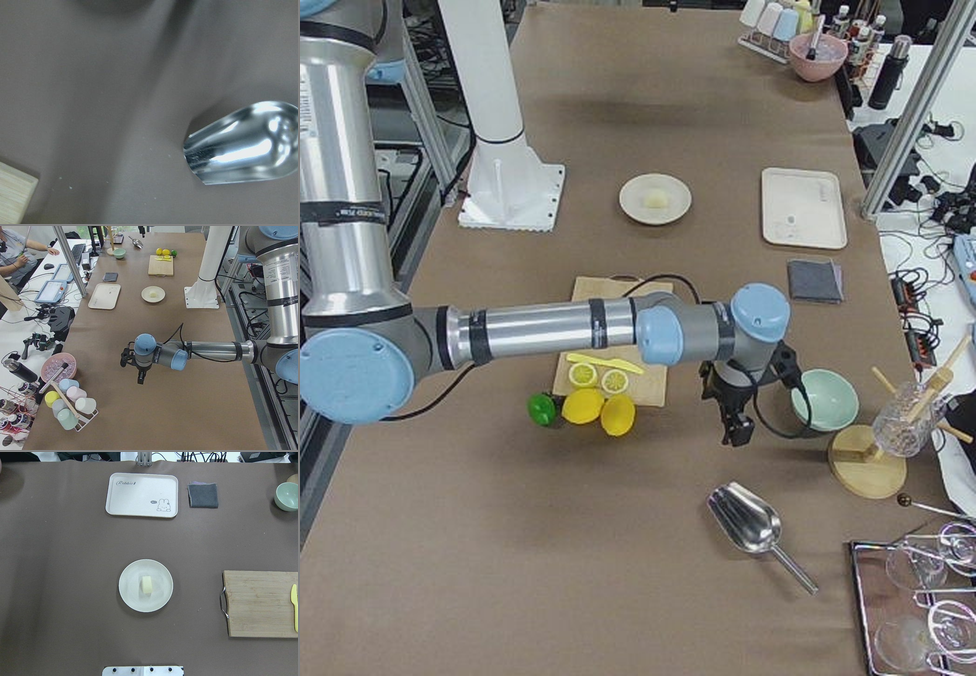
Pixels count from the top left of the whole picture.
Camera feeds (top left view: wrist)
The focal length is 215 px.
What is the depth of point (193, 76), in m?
0.285
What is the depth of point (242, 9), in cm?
27.8
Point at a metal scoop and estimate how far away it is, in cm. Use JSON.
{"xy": [242, 149], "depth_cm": 27.4}
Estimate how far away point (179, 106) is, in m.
0.289
